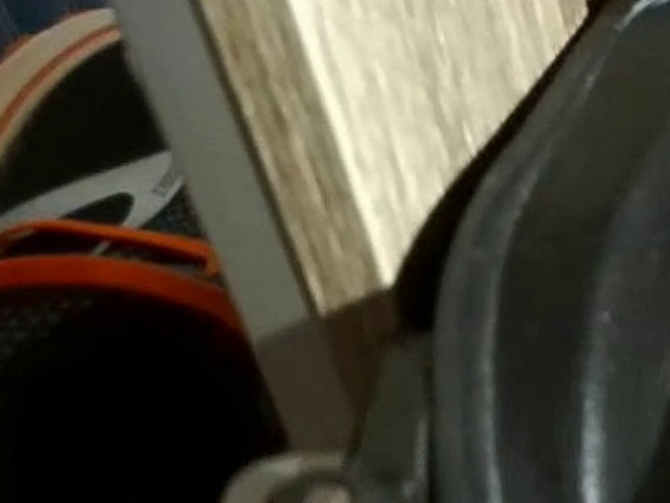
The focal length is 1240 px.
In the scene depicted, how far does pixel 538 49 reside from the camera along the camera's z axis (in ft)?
0.697

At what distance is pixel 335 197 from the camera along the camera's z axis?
0.152 metres

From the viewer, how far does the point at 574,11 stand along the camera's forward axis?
0.235 m

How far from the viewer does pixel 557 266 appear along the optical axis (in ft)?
0.526

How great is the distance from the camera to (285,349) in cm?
16.9

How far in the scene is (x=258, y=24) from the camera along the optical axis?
0.467 ft

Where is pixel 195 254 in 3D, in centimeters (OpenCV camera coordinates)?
(-3.4, 0.1, 32.2)

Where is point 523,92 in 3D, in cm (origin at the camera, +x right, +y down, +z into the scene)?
(3.2, -2.7, 20.6)

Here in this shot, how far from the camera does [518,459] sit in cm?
14.7

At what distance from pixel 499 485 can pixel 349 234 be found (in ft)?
0.117

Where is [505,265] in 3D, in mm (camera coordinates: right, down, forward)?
(22, 2, 160)

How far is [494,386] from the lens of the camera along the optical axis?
0.489 ft

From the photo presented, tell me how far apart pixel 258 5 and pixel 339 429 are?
6.2cm

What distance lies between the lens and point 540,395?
0.499 ft

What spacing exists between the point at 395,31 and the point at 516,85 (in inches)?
1.87

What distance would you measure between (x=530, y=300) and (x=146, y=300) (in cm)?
16.2

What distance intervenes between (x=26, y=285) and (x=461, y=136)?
0.510 ft
